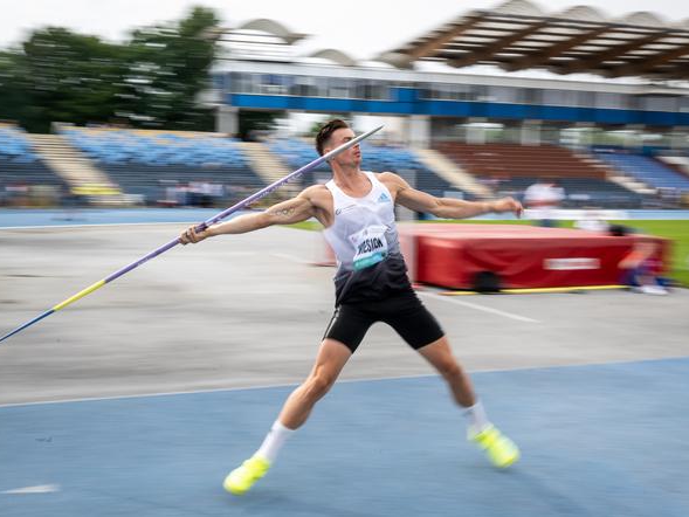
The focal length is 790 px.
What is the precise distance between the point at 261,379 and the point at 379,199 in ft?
9.64

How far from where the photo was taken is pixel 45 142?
144ft

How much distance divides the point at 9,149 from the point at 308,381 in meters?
41.1

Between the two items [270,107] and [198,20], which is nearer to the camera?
[270,107]

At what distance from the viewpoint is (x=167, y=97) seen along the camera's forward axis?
6297 cm

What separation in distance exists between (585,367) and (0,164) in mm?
37657

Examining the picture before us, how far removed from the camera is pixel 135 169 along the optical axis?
42.8 m

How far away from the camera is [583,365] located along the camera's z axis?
734 centimetres

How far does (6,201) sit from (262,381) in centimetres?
3054

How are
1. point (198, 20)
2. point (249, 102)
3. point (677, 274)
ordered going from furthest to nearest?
point (198, 20) > point (249, 102) > point (677, 274)

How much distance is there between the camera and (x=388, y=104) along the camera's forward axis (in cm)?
5571

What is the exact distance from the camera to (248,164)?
45.7 metres

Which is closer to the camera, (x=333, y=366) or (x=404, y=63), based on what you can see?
(x=333, y=366)

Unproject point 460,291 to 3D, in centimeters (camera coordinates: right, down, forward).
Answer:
(179, 51, 1219)

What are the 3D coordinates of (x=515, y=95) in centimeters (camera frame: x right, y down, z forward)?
(1262, -1206, 5843)

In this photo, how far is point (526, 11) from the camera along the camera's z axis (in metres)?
42.8

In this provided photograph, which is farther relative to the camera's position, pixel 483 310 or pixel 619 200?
pixel 619 200

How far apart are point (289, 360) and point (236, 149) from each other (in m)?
41.3

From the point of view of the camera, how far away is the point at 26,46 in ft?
200

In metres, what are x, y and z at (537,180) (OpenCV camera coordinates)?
(12.50, -5.04, 51.21)

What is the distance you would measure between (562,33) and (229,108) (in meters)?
22.2

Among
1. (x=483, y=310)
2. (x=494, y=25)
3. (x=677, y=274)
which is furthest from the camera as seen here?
(x=494, y=25)

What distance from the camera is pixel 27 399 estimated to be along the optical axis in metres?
5.87
